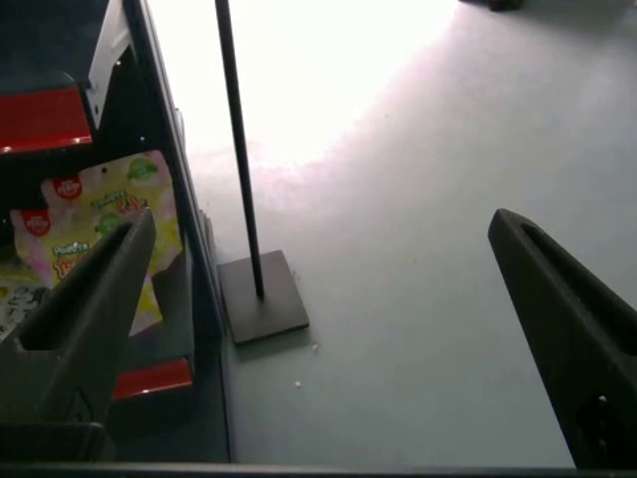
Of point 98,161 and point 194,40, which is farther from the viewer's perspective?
point 194,40

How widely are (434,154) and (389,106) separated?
354 millimetres

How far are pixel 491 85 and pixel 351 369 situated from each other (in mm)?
1691

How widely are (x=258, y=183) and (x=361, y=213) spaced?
1.352ft

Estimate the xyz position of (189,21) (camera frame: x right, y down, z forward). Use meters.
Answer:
(-0.733, -1.227, 2.414)

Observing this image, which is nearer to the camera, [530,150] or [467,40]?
[530,150]

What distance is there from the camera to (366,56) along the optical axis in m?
2.327

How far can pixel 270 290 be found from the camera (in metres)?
1.287

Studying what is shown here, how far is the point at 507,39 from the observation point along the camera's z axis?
2551mm

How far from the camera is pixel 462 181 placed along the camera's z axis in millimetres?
1791

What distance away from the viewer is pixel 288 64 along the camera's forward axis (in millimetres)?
2241

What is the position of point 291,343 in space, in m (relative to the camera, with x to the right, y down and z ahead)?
(-0.083, 0.307, 1.286)

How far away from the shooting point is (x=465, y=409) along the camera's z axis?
121.6 centimetres

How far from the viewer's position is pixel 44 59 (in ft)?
1.079

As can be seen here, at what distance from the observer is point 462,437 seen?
1164 mm

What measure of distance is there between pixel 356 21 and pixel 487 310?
1.894 meters

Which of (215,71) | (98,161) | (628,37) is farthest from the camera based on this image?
(628,37)
